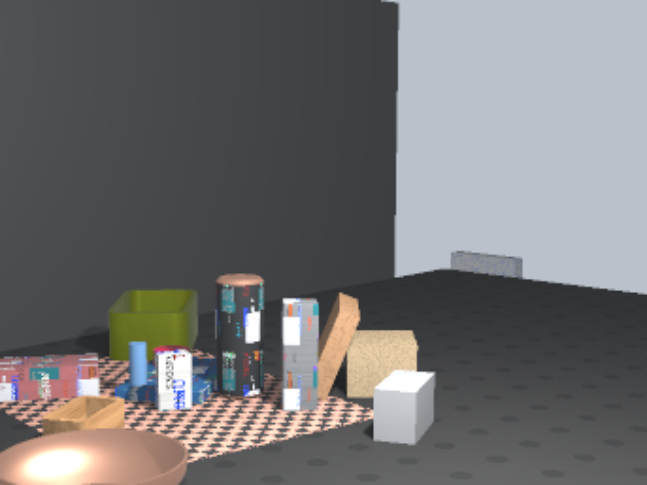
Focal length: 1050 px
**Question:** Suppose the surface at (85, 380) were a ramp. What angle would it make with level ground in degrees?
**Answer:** 90

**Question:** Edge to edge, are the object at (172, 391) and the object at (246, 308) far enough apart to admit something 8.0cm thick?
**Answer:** No

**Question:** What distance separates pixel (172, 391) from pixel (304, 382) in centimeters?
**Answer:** 14.1

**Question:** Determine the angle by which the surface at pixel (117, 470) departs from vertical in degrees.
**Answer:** 55

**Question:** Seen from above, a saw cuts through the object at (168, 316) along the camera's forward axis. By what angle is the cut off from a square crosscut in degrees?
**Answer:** 88

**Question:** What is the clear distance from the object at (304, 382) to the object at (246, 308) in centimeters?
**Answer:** 3.4

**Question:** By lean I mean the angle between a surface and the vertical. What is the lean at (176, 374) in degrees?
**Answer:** 0

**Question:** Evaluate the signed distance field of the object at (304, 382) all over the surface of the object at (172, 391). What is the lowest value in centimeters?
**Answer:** 9.8

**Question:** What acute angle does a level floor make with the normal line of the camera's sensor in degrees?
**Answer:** 7

